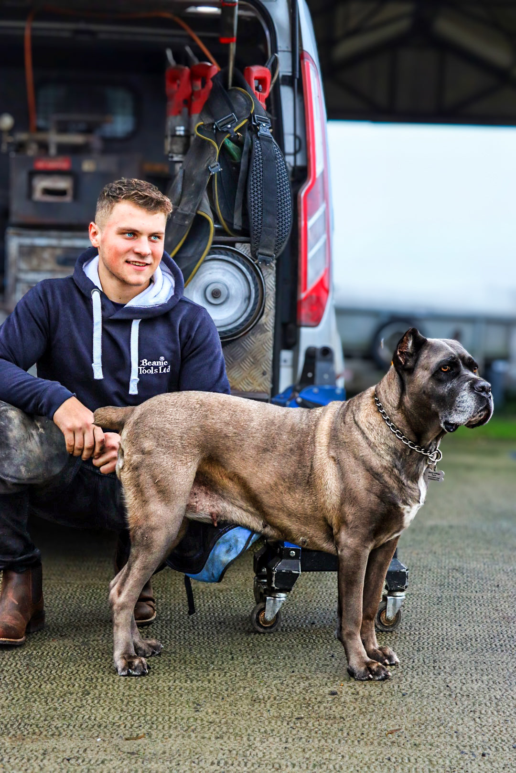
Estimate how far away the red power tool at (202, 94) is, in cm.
382.8
